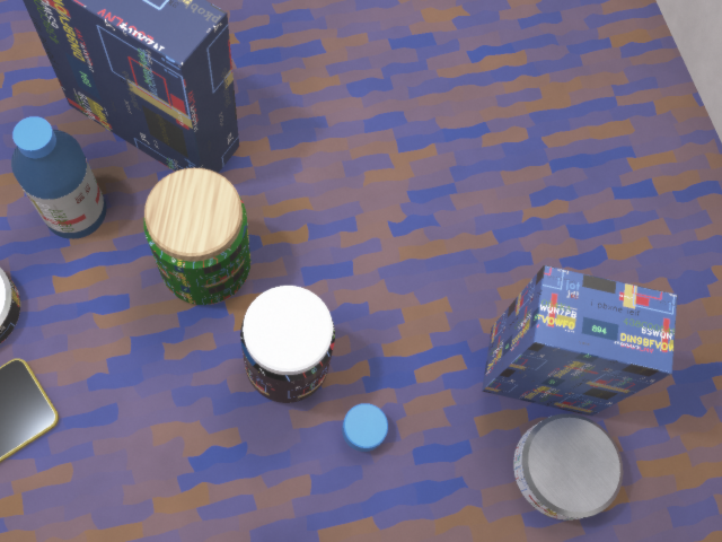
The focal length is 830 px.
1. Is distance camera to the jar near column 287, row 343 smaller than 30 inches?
Yes
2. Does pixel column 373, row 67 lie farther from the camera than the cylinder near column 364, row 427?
Yes
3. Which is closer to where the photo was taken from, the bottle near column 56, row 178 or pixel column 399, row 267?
The bottle near column 56, row 178
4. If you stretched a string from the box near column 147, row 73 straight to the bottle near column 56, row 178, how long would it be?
4 inches
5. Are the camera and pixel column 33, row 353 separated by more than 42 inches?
No
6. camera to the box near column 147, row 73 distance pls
25 inches
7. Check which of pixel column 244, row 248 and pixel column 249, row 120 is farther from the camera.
Pixel column 249, row 120
